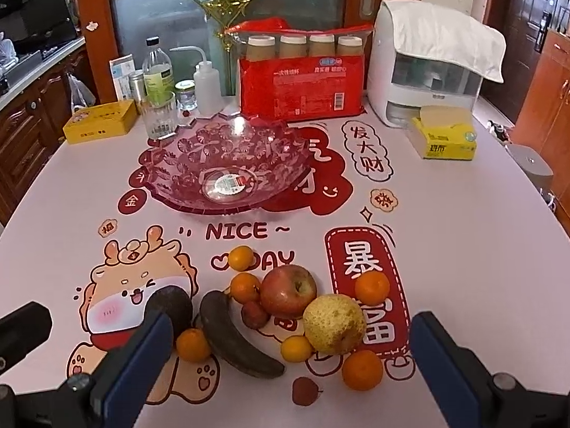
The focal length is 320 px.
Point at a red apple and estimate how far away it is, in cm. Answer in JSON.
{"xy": [288, 288], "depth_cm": 35.0}
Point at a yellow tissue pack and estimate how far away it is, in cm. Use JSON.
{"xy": [444, 133], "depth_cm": 59.3}
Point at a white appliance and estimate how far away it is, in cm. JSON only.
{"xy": [433, 52], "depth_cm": 52.2}
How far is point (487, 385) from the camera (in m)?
0.069
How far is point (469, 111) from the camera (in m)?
0.603
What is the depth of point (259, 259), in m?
0.439
